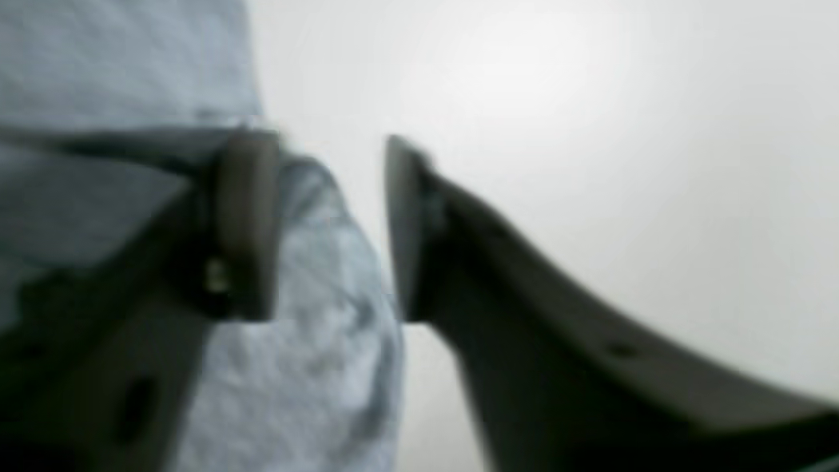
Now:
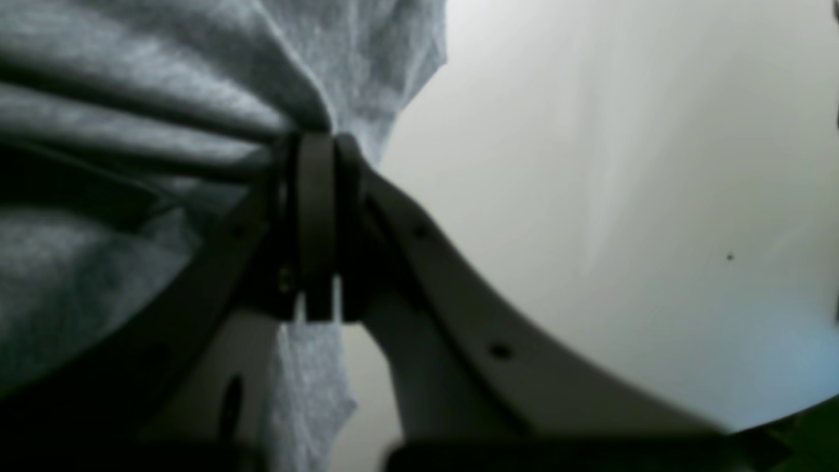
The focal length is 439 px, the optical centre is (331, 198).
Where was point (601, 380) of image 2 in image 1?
on the gripper
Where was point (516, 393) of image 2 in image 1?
on the gripper
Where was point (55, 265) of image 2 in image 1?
out of view
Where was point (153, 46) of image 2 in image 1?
out of view
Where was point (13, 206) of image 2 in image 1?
out of view
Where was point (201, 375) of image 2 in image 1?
on the gripper
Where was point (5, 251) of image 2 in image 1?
out of view
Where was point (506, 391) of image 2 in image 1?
on the gripper
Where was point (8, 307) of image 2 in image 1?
out of view
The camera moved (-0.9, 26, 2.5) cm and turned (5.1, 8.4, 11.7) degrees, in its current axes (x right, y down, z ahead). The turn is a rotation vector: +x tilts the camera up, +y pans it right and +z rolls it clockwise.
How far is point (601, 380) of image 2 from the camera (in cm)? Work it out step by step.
Same point in image 1: it moves with the camera, so can't triangulate
Depth by eye ~ 5.4 cm
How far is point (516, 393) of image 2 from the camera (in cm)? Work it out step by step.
Same point in image 1: it moves with the camera, so can't triangulate
Depth by eye ~ 5.1 cm
